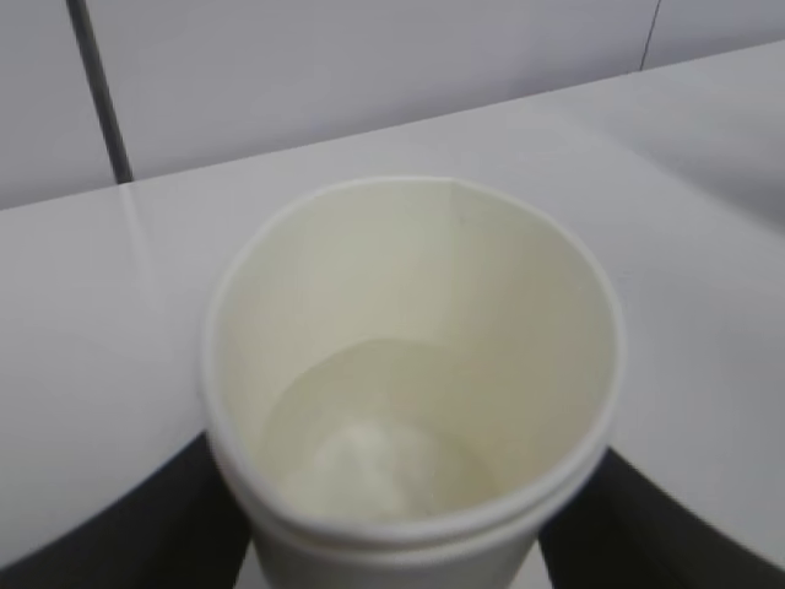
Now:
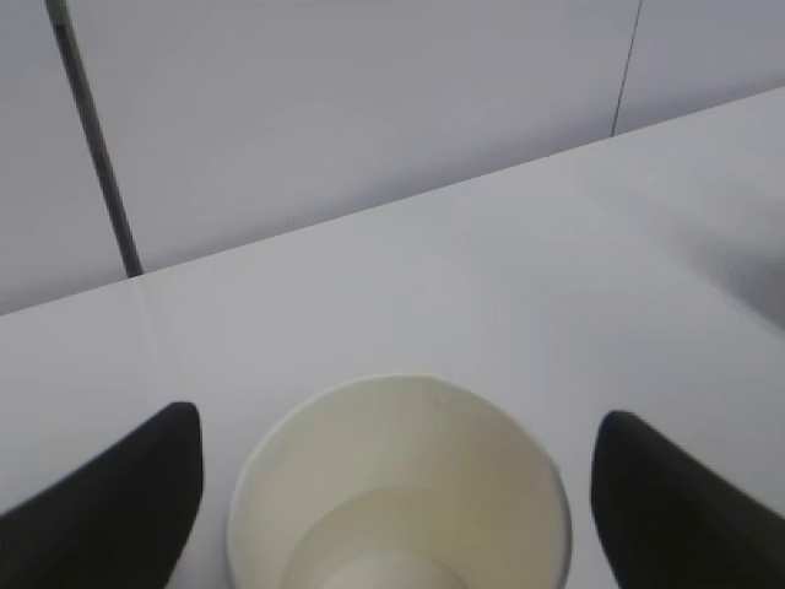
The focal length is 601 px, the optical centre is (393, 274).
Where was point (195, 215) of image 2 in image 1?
[191, 119]
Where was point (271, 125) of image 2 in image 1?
[277, 21]
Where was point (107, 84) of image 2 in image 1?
out of view
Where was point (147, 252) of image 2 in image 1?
[140, 162]
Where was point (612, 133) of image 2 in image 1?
[642, 66]
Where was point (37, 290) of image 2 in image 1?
[17, 190]
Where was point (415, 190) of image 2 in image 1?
[429, 113]
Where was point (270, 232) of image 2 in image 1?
[272, 146]
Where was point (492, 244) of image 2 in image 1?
[513, 166]
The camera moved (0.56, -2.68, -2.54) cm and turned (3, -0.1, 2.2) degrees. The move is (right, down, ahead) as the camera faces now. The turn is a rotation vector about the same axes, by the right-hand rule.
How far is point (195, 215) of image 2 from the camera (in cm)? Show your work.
In image 1: (191, 119)
Lens distortion: small
Without the rotation = (191, 119) rotated by (-3, 0.1, -2.2) degrees = (189, 160)
Shift in y = 160 - 215 = -55 px
Pixels from centre = 160 - 274 = -114 px
Depth = (focal length × move down - pixels from centre × move ahead) / shift = (601 × (-2.68) - (-114) × (-2.54)) / (-55) = (-1610.68 - 289.56) / (-55) = -1900.24 / (-55) = 34.5 cm
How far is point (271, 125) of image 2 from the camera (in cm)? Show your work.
In image 1: (277, 21)
Lens distortion: small
Without the rotation = (277, 21) rotated by (-3, 0.1, -2.2) degrees = (272, 62)
Shift in y = 62 - 125 = -63 px
Pixels from centre = 62 - 274 = -212 px
Depth = (focal length × move down - pixels from centre × move ahead) / shift = (601 × (-2.68) - (-212) × (-2.54)) / (-63) = (-1610.68 - 538.48) / (-63) = -2149.16 / (-63) = 34.1 cm
